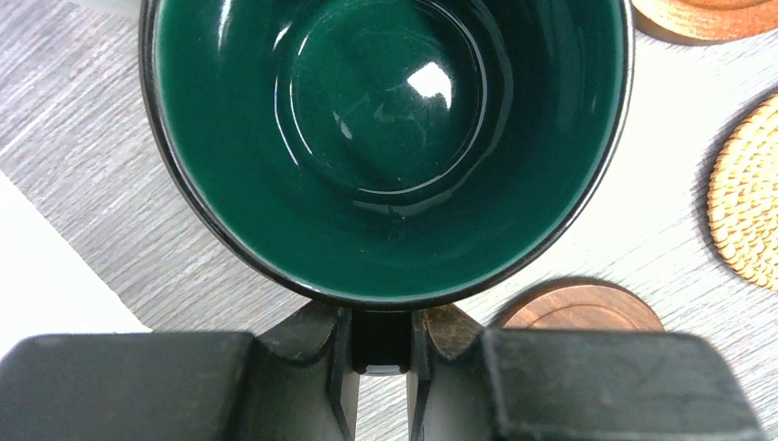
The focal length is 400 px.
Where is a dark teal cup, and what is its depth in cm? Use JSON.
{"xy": [387, 132], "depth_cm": 15.1}
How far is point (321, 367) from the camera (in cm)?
6.3
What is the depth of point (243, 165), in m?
0.102
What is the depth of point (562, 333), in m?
0.034
